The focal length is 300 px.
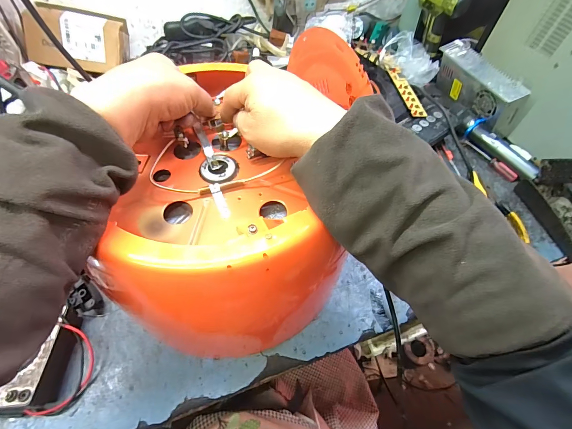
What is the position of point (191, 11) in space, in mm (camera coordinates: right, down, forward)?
(-238, -512, 761)

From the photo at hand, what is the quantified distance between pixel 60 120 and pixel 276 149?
164 mm

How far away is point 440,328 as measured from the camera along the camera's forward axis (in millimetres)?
243

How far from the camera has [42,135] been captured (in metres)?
0.199

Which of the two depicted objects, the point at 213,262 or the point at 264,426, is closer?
the point at 213,262

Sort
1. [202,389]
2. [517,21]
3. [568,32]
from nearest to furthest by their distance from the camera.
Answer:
[202,389], [568,32], [517,21]

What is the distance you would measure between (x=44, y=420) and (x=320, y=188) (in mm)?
411

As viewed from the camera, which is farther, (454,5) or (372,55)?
(372,55)

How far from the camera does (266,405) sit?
490 mm

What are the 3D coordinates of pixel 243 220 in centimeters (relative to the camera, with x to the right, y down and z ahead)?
(-4.5, 0.7, 31.6)

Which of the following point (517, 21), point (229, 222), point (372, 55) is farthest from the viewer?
point (372, 55)

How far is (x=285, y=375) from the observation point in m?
0.622

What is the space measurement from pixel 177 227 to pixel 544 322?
309 mm

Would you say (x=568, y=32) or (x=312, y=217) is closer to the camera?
(x=312, y=217)

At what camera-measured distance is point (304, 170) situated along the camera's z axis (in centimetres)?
24.9

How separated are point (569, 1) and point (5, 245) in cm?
83.4

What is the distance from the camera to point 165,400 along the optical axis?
0.361 m

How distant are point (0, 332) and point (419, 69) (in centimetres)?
75.7

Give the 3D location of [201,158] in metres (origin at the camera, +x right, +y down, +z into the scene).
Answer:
(-0.103, -0.068, 0.365)

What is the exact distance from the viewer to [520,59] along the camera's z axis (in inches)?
24.20

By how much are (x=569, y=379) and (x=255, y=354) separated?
0.311 metres

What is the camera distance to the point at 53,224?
0.667ft

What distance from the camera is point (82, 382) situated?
0.361 metres
